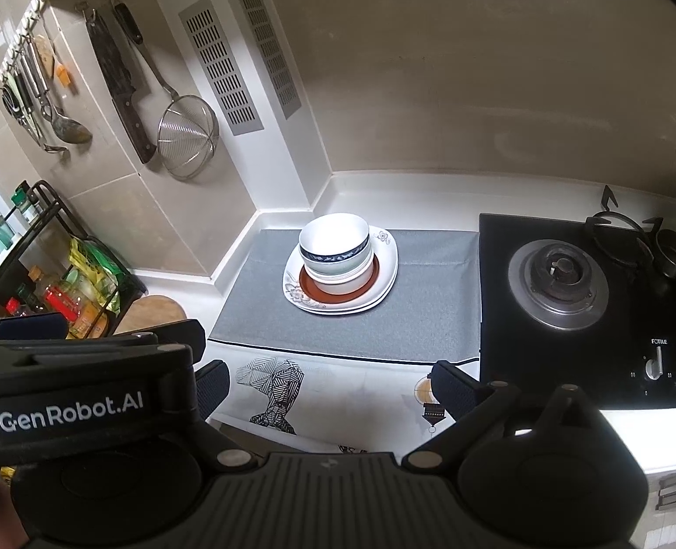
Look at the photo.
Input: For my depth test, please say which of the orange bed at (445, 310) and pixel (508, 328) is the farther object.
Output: not in frame
Input: How far into the scene is the plates at (386, 264), counting from the camera? Spell it out.
Output: fifty-seven centimetres
Input: What's the z-distance of pixel (522, 78) from the camera? Spell it out.
Output: forty-six centimetres
Input: What is the depth value of pixel (176, 218)? Spell it out.
Output: fifty-four centimetres
